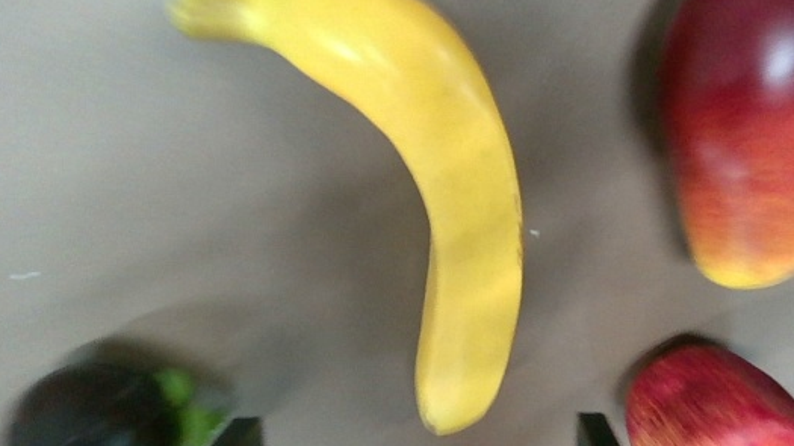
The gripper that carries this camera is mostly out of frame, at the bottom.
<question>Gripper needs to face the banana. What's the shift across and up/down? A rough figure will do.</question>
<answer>2 centimeters left, 12 centimeters up.</answer>
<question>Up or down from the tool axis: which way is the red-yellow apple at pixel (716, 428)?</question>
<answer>Down.</answer>
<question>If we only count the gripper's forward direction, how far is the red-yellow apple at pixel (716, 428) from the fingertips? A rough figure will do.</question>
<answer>6 centimeters.</answer>
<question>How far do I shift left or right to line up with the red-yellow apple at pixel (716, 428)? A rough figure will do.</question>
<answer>11 centimeters right.</answer>
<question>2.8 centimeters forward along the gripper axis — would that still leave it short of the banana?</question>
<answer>No.</answer>
